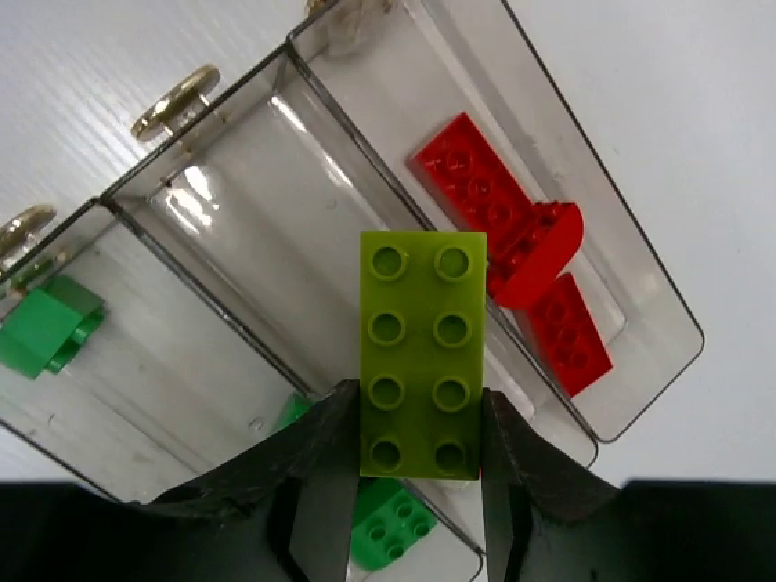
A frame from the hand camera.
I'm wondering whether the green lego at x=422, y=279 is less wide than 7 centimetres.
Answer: yes
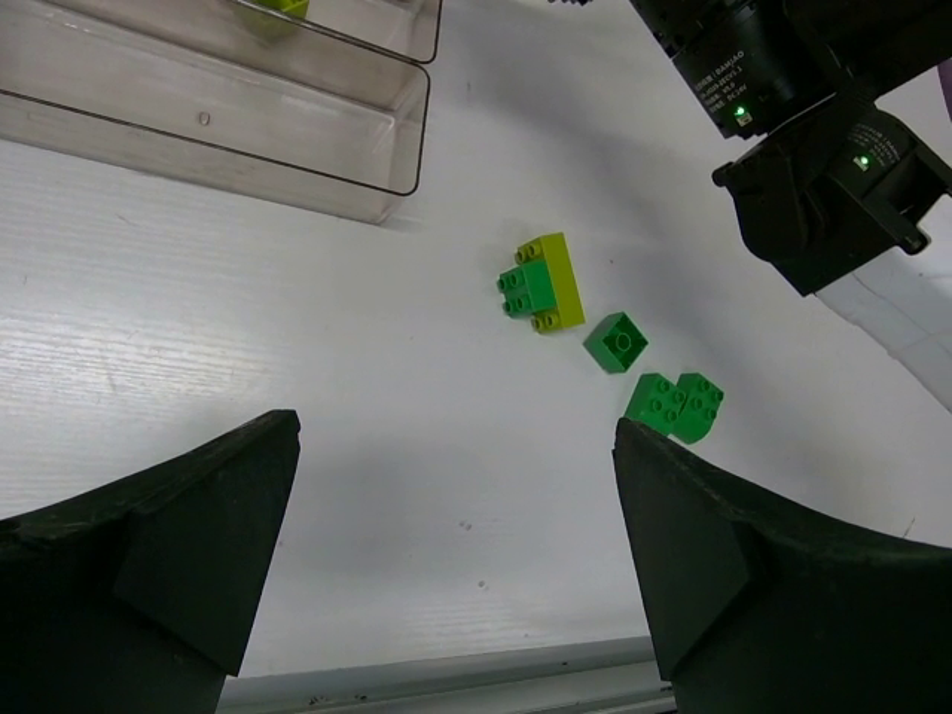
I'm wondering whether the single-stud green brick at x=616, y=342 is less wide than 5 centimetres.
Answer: yes
